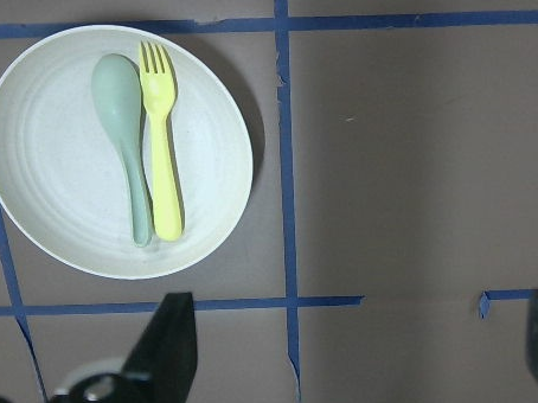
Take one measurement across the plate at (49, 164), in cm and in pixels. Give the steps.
True size ~ 19.5 cm
Edge pixels: (118, 27), (118, 277)
Apparent size = 277 - 27 = 250 px
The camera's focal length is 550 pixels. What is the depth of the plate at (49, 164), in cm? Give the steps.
Depth = focal length * true size / apparent size = 550 * 19.5 / 250 = 42.9 cm
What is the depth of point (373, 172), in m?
0.448
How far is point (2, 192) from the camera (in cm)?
41.8
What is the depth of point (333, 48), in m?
0.414
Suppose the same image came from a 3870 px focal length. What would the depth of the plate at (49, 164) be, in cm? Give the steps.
Depth = focal length * true size / apparent size = 3870 * 19.5 / 250 = 301.9 cm
